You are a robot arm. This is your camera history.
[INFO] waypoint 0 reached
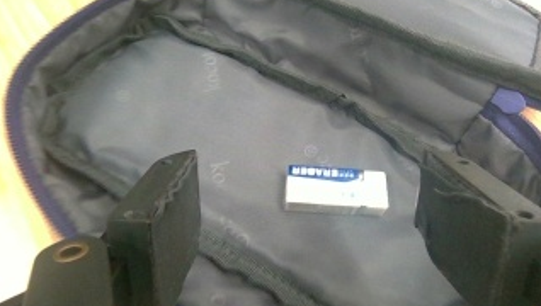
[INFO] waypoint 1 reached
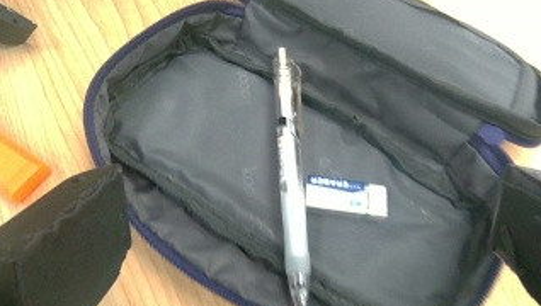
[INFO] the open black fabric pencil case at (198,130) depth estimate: 20.8 cm.
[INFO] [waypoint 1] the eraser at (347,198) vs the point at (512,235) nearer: The point at (512,235).
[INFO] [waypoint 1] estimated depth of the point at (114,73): 19.2 cm.
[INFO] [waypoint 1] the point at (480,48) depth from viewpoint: 22.9 cm.
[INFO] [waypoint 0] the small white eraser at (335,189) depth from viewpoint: 15.7 cm.
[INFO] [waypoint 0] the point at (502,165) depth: 15.9 cm.
